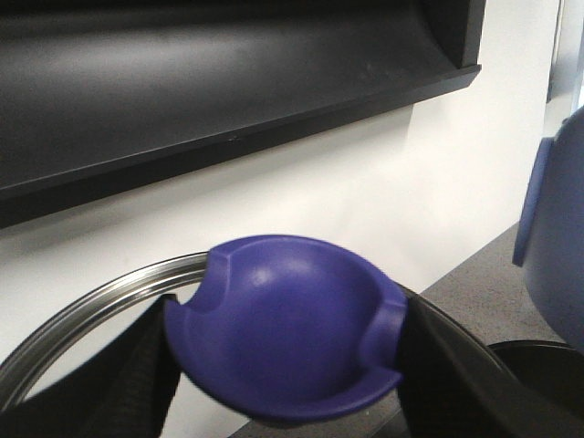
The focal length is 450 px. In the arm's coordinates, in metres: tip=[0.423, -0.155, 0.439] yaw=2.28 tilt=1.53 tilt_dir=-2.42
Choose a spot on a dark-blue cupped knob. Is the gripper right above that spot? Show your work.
Dark-blue cupped knob: at (286, 332)
Going straight down, the gripper lands at: (291, 328)
Gap right in the image ≈ 0.000 m
Gap up in the image ≈ -0.006 m
Image right, in the arm's axes = (cos(yaw), sin(yaw)) = (cos(2.28), sin(2.28)) = (-0.651, 0.759)
Image up, in the arm's axes = (-sin(yaw), cos(yaw)) = (-0.759, -0.651)
Move = gap right × image right + gap up × image up = 0.000 × (-0.651, 0.759) + (-0.006) × (-0.759, -0.651) = (0.005, 0.004) m
New position = tip + move = (0.423, -0.155) + (0.005, 0.004) = (0.428, -0.151) m
Distance to move = √(0.005² + 0.004²) = 0.006 m
Lined up (within 0.02 m)? 0.006 < 0.02, so yes
